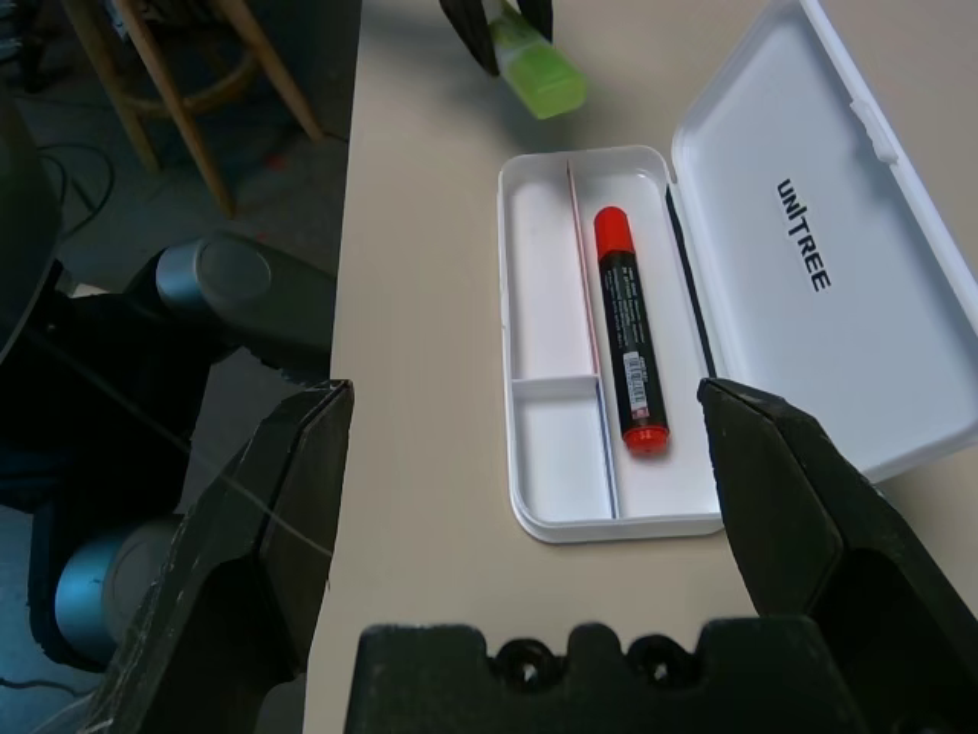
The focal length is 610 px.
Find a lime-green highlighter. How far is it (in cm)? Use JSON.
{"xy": [552, 87], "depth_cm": 26.8}
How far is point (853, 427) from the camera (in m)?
0.187
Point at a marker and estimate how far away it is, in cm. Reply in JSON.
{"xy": [644, 421], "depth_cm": 22.9}
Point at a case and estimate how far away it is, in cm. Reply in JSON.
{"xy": [858, 329], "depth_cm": 19.3}
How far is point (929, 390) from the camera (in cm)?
16.5
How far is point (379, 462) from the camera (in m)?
0.249
